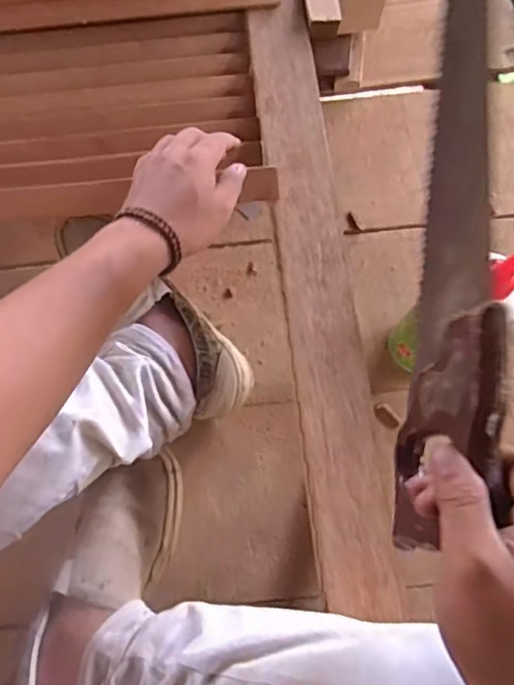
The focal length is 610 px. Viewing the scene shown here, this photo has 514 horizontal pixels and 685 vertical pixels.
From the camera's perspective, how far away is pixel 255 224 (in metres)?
0.72

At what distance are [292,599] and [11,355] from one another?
416 millimetres

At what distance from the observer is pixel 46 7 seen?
0.57 m

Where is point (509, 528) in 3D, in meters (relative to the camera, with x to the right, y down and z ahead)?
(0.119, 0.088, 0.326)

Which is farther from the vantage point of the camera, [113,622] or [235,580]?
[235,580]

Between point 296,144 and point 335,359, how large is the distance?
0.21 m

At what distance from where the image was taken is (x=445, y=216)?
38.8cm

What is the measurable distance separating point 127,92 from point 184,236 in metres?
0.23

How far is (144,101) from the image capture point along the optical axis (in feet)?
1.93

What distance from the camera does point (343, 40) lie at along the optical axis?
783mm

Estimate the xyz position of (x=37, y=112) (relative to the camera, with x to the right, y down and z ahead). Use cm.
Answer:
(-22.1, -23.2, 56.7)

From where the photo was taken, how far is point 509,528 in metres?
0.33

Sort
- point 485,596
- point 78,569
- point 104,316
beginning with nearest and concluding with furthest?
point 485,596, point 104,316, point 78,569

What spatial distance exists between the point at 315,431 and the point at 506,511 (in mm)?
216

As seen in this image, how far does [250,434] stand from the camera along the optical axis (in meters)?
0.67

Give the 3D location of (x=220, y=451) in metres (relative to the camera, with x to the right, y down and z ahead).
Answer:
(-0.043, 0.115, 0.665)

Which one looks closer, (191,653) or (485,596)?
(485,596)

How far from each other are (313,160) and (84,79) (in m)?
0.25

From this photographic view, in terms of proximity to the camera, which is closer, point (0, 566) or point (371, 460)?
point (371, 460)

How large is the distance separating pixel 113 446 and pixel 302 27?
1.480ft

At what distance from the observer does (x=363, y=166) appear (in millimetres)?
775

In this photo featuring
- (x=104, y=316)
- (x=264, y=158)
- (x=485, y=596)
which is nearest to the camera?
(x=485, y=596)

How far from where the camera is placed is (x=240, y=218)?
72.2 centimetres
